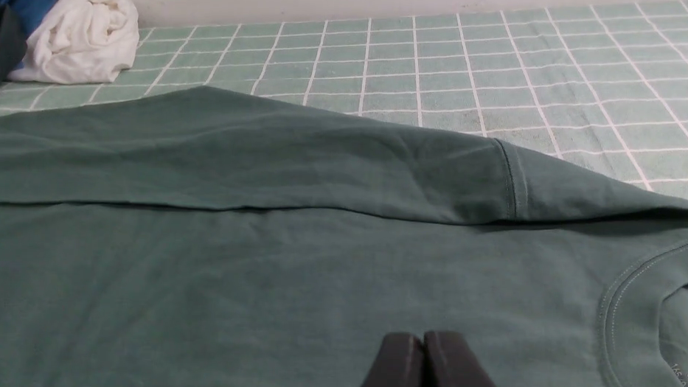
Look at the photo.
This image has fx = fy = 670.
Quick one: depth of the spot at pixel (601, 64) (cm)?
58.4 cm

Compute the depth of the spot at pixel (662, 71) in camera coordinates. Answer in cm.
56.1 cm

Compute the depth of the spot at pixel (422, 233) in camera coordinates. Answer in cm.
39.4 cm

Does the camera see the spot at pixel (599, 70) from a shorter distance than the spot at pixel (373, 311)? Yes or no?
no

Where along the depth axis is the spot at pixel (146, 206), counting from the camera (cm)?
44.4 cm

